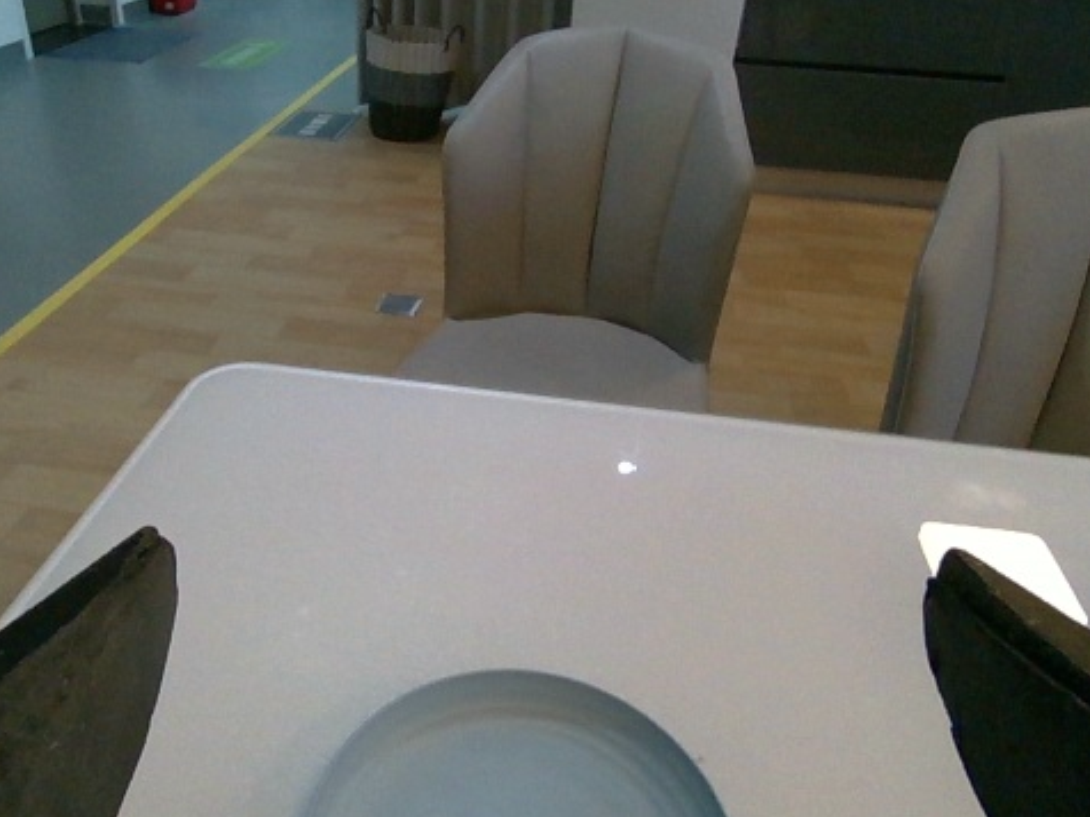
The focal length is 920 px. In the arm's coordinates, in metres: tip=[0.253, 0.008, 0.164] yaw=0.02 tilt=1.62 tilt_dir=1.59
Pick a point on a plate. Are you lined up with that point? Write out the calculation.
Plate: pixel (516, 799)
Where the gripper would land if lowered straight down: below the image
Error right in the image ≈ 0.030 m
Error up in the image ≈ 0.225 m
Image right, in the arm's axes = (cos(yaw), sin(yaw)) = (cos(0.02), sin(0.02)) = (1.000, 0.020)
Image up, in the arm's axes = (-sin(yaw), cos(yaw)) = (-0.020, 1.000)
Move = error right * image right + error up * image up = 0.030 * (1.000, 0.020) + 0.225 * (-0.020, 1.000) = (0.025, 0.226) m
New position = tip + move = (0.253, 0.008) + (0.025, 0.226) = (0.278, 0.234) m
Distance to move = sqrt(0.025^2 + 0.226^2) = 0.227 m
Lined up (within 0.02 m)? 0.227 >= 0.02, so no
